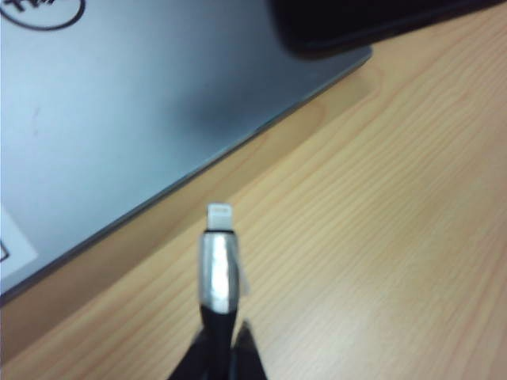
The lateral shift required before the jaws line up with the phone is 2.5 cm to the right.
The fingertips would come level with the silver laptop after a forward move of 10.7 cm.
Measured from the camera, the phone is 10.4 cm away.
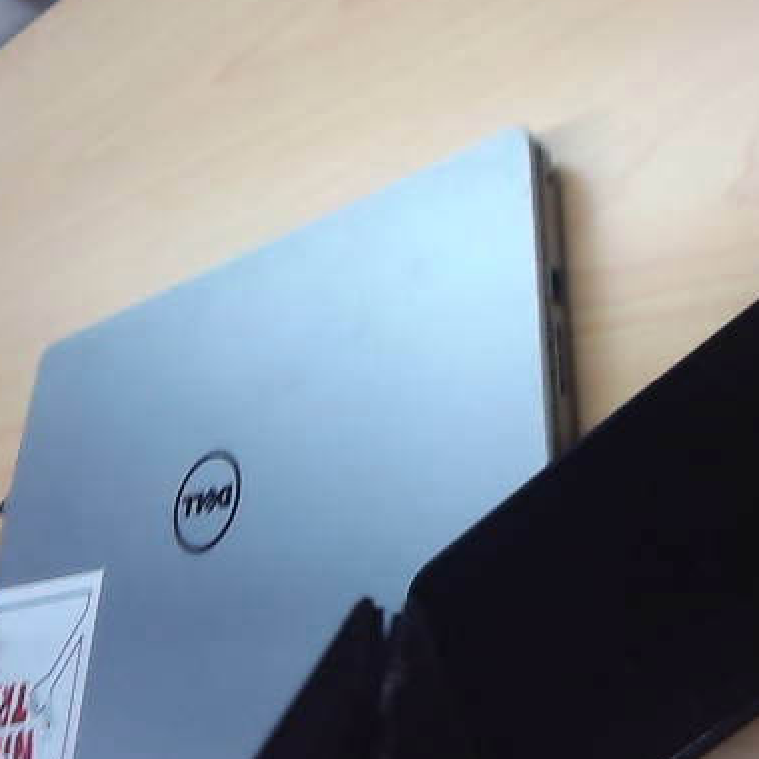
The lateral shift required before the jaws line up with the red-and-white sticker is 18.3 cm to the left.
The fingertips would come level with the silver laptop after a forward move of 20.5 cm.
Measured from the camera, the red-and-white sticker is 38.3 cm away.
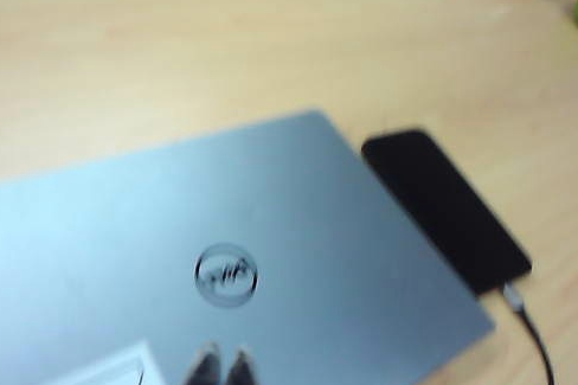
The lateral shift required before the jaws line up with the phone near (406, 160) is 12.2 cm to the right.
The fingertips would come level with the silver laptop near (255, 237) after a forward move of 22.7 cm.
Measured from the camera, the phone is 47.8 cm away.
